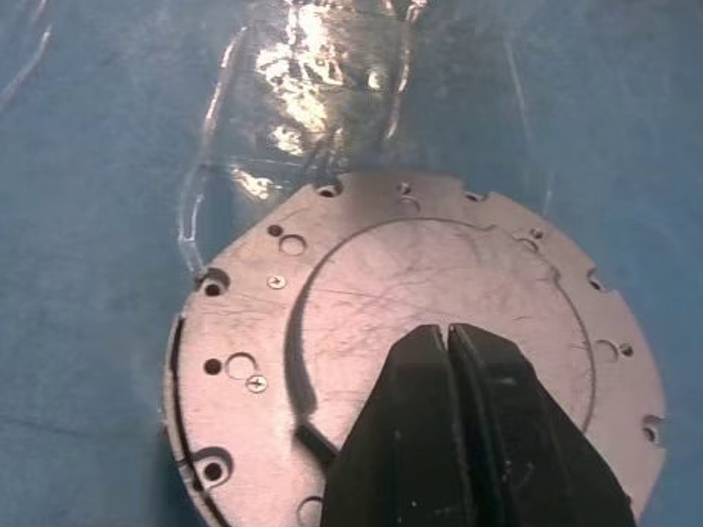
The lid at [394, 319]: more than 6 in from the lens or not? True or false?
False
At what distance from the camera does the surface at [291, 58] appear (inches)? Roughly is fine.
Around 8 in.
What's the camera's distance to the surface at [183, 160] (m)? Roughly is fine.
0.17 m from the camera.
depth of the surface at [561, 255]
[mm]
Approximately 131 mm.
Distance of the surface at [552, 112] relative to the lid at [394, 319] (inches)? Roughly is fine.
That's roughly 5 in.
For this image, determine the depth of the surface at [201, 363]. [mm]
Estimated at 104 mm.
